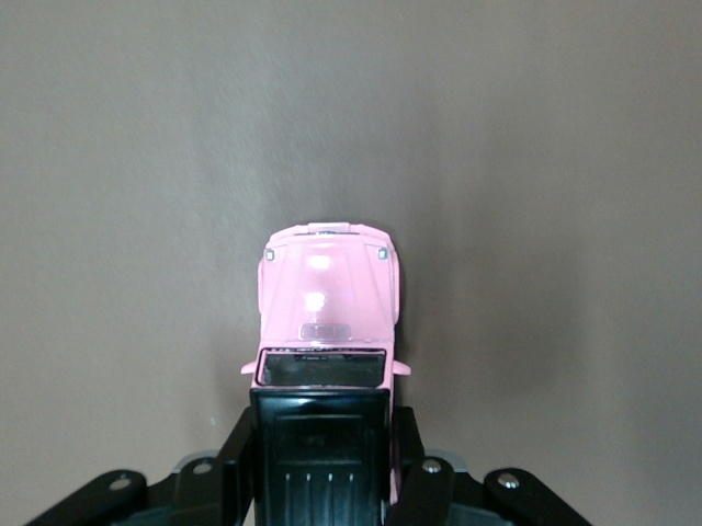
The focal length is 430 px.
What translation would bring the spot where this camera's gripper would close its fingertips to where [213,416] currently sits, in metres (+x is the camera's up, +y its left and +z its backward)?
(0.002, 0.047, -0.006)

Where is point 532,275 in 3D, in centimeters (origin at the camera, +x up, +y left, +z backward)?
(-0.3, -7.0, -16.6)

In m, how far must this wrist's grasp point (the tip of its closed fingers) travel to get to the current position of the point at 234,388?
0.04

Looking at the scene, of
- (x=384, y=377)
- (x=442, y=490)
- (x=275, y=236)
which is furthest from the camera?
(x=275, y=236)

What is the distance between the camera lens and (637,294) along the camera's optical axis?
0.545 ft

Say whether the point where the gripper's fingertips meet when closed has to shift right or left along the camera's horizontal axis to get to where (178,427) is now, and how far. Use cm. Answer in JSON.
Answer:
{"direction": "left", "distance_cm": 6.1}

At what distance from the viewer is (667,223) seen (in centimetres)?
16.4

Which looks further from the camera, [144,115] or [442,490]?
[144,115]

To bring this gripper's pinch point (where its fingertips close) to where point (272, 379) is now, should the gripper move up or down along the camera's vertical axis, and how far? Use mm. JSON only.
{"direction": "up", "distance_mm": 27}

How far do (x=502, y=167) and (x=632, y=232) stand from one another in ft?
0.19

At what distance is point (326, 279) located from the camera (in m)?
0.15

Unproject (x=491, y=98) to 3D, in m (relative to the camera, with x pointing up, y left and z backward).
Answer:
(0.065, -0.053, -0.162)

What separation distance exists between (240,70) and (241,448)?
0.443 feet

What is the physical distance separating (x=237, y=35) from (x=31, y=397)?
0.17 metres

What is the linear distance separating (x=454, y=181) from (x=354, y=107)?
0.156ft

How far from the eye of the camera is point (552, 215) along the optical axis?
6.47 inches

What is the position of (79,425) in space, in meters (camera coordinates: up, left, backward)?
(-0.064, 0.112, -0.171)

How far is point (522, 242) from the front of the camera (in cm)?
16.5

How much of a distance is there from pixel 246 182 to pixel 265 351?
0.07 m

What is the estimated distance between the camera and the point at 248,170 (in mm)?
164

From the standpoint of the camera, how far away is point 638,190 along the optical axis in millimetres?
163

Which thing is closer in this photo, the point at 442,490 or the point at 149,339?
the point at 442,490

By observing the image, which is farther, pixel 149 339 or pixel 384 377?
pixel 149 339

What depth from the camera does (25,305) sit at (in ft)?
0.55

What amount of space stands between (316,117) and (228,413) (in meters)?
0.12

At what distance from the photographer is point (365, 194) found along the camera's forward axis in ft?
0.54

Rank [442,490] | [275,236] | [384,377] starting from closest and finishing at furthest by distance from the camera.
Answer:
1. [442,490]
2. [384,377]
3. [275,236]
